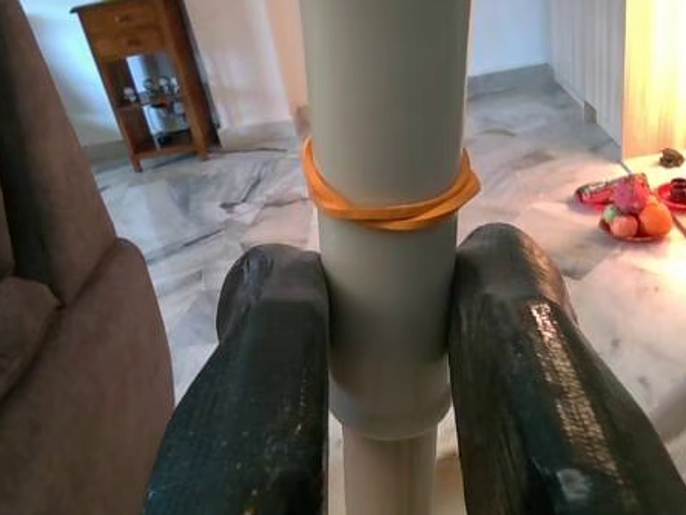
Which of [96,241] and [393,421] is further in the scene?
[96,241]

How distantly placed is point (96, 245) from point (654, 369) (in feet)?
3.131

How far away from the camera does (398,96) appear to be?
0.072 meters

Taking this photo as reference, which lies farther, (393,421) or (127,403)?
(127,403)

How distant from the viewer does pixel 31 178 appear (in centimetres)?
79.9

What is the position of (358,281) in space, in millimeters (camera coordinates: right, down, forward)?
(2, 3, 90)

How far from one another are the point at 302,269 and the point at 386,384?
2.3cm

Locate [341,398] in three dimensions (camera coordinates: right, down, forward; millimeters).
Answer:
(0, 23, 105)

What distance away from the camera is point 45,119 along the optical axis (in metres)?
0.821

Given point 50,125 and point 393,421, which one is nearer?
point 393,421

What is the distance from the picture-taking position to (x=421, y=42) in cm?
6.8

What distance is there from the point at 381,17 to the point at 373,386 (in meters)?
0.057

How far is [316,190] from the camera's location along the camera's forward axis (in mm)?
91

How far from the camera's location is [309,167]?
0.093 meters

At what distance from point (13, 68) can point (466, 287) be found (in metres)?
0.873

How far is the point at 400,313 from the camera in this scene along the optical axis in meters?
0.089

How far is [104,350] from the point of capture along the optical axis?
2.730 feet

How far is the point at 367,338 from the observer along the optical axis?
9.5 centimetres

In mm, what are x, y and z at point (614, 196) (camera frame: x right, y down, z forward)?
(651, -147, 1493)

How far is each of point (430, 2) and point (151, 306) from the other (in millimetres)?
963
